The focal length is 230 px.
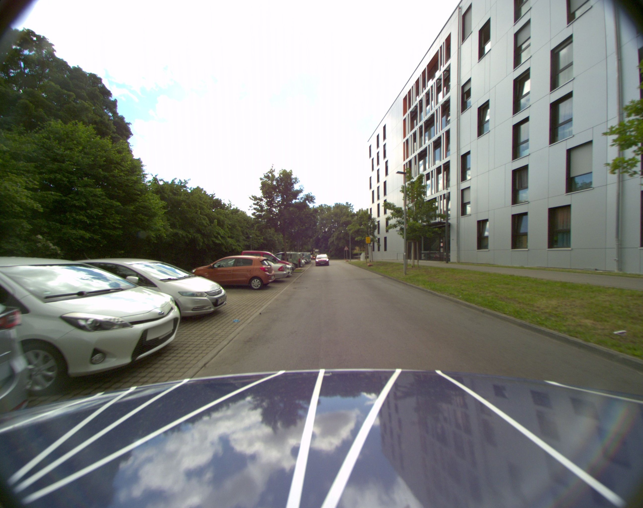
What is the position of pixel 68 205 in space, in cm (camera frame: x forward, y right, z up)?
(960, -1080, 215)

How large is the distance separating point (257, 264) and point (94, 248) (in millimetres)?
8961

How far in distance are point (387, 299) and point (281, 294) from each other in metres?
4.31

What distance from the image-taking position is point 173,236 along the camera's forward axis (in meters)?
16.4

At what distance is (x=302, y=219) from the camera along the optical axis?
20.2 m

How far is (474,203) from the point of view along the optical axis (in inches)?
682

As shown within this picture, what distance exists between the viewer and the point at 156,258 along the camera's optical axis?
53.9 ft

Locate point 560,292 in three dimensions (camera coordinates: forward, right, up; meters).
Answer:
(6.60, 6.93, -1.05)

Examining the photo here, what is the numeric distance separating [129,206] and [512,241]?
2250 cm

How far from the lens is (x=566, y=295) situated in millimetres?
6252

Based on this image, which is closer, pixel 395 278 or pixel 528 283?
pixel 528 283

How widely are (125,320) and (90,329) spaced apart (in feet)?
1.22

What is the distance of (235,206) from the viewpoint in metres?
31.5

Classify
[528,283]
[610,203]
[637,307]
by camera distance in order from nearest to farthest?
[637,307], [528,283], [610,203]

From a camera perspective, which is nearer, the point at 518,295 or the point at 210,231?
the point at 518,295

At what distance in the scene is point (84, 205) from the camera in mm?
10247

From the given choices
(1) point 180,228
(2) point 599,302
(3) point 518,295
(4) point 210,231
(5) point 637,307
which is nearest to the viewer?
(5) point 637,307

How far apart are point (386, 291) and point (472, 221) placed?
1257cm

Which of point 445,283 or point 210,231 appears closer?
point 445,283

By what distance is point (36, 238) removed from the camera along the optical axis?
8.88 metres

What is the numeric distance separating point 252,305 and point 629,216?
50.0 feet

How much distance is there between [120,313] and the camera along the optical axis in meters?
3.12

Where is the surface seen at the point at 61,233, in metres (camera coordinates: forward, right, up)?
(9.89, -11.44, 0.99)
